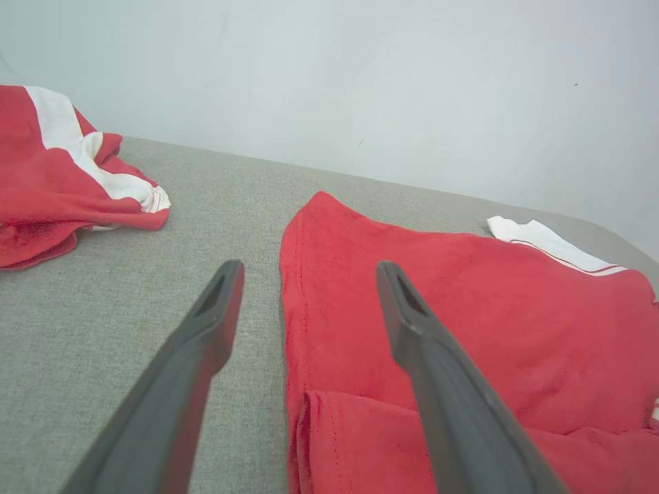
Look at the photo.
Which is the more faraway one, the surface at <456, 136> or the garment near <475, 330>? The surface at <456, 136>
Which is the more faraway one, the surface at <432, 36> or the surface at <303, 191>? The surface at <432, 36>
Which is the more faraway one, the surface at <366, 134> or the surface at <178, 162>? The surface at <366, 134>
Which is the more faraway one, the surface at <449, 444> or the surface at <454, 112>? The surface at <454, 112>
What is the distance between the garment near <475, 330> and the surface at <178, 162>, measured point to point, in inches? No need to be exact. About 13 inches
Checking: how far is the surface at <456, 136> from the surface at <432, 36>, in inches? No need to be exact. About 7 inches
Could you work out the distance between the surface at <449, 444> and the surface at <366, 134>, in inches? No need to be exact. About 24 inches
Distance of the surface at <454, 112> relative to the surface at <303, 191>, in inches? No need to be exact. About 17 inches
